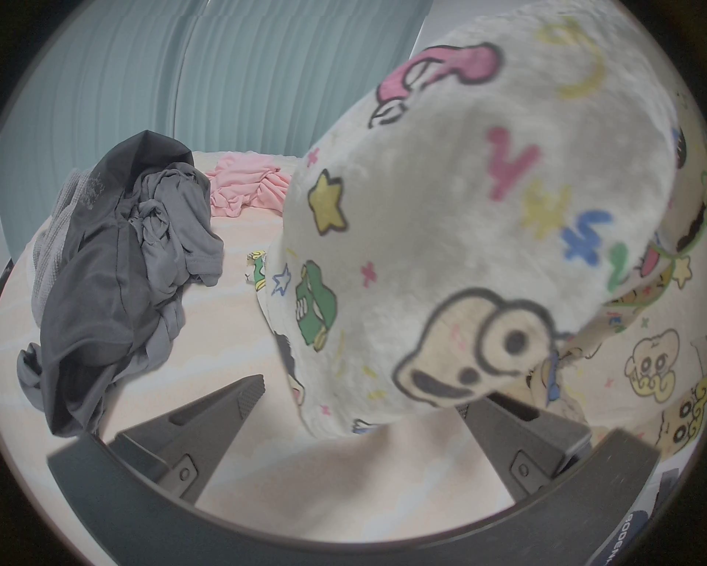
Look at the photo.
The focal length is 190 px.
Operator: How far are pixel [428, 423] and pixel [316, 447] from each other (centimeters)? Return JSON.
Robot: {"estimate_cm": 9.2}
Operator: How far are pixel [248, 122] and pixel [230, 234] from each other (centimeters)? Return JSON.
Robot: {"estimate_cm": 124.1}
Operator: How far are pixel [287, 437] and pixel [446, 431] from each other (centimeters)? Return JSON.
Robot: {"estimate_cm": 12.6}
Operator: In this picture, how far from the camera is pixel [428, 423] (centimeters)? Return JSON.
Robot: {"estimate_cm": 13.0}
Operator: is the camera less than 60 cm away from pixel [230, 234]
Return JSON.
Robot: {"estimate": true}
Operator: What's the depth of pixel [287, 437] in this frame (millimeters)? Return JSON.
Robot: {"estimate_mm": 100}
